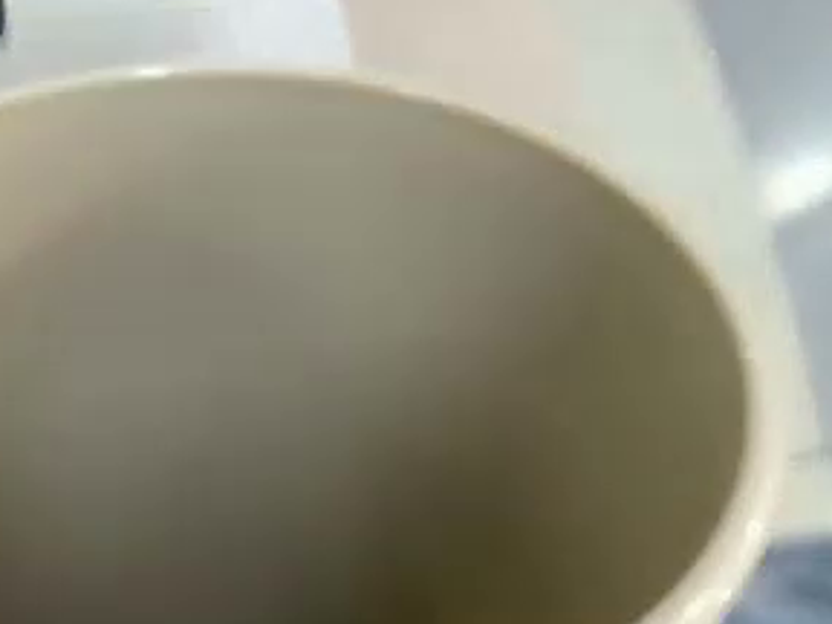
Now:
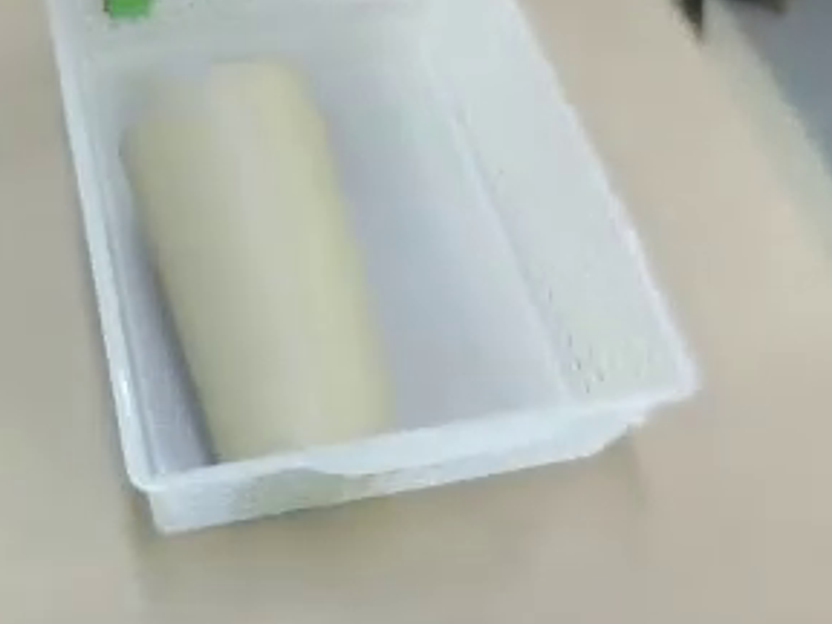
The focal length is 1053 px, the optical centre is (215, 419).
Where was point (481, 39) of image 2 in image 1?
[305, 63]
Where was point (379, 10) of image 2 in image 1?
out of view
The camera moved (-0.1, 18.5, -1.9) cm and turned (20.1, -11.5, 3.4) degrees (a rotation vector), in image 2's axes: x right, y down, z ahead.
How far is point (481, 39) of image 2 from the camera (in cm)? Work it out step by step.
Match in image 1: (305, 63)
Lens distortion: too large to triangulate
Depth ≈ 48.2 cm
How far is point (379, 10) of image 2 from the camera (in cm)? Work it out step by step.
Match in image 1: out of view, so can't triangulate
Depth ≈ 53.3 cm
